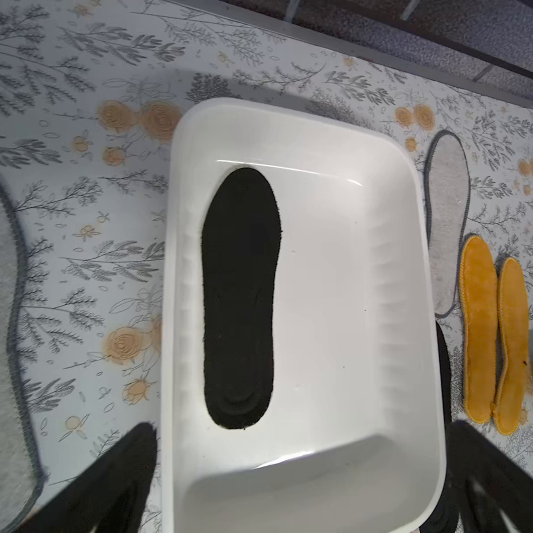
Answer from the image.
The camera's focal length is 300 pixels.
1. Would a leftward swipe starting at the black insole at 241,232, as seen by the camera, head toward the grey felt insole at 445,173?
no
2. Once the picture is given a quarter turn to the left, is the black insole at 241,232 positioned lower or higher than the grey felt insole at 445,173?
lower
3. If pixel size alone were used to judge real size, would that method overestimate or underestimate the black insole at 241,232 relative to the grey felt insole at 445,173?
overestimate
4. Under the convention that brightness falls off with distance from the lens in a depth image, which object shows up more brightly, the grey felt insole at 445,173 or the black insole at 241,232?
the black insole
